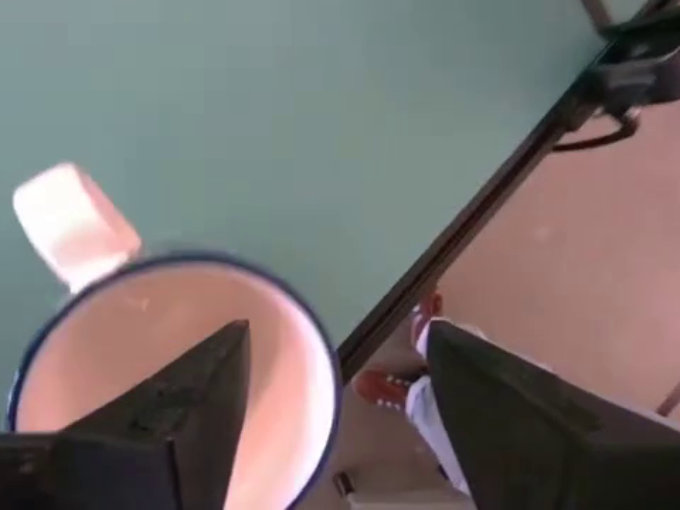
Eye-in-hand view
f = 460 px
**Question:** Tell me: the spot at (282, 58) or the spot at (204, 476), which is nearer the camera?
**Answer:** the spot at (204, 476)

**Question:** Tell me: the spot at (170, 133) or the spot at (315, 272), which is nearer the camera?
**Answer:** the spot at (170, 133)

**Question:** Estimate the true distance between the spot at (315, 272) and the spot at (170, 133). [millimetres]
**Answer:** approximately 100mm

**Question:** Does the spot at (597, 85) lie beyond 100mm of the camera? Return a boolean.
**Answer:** true

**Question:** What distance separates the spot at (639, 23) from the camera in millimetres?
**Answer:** approximately 280mm

